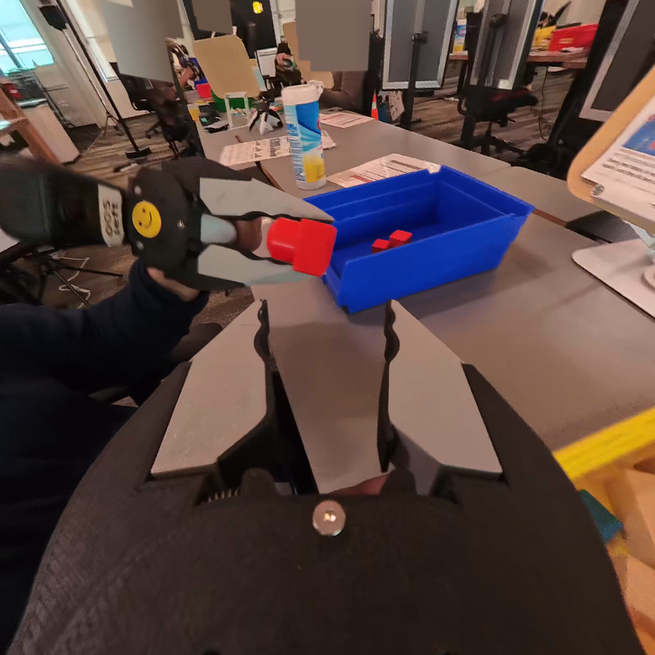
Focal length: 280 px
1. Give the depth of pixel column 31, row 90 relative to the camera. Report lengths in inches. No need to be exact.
I'd say 168 inches.
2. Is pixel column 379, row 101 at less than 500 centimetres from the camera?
yep
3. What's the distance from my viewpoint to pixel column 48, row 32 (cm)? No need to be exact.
The depth is 423 centimetres.
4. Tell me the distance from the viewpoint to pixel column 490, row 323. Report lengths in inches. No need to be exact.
Its depth is about 15 inches.
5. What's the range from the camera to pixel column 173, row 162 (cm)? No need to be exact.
Maybe 20 centimetres.
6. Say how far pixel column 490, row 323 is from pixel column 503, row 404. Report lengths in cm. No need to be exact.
About 35 centimetres, straight-line.
